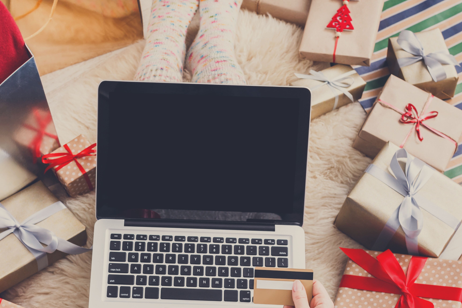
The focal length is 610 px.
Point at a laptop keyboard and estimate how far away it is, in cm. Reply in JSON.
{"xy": [189, 265], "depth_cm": 92.4}
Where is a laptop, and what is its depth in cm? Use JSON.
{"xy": [198, 214], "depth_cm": 92.6}
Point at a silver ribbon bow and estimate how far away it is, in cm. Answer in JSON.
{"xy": [21, 233], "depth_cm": 96.9}
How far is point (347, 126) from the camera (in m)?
1.145
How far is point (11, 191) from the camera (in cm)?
101.4
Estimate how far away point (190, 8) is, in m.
1.204
